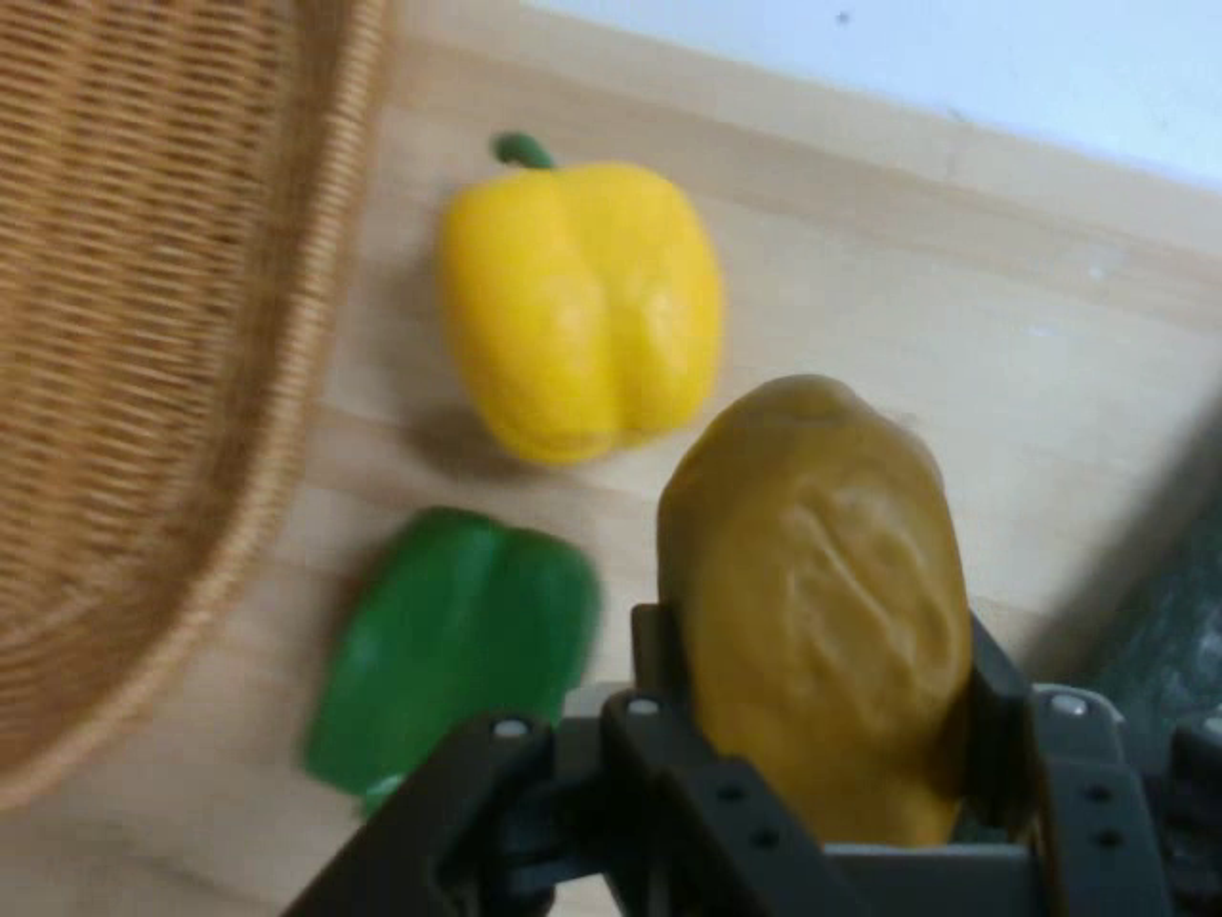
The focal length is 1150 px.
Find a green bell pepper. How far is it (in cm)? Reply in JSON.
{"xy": [459, 640], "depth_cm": 28.5}
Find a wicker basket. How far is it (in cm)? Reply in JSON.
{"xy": [132, 342], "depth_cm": 34.3}
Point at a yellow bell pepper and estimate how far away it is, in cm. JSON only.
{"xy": [585, 308], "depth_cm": 27.9}
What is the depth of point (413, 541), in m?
0.293
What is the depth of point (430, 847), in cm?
10.8
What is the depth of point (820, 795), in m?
0.154
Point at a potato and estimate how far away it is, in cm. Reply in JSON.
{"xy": [823, 614], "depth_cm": 15.5}
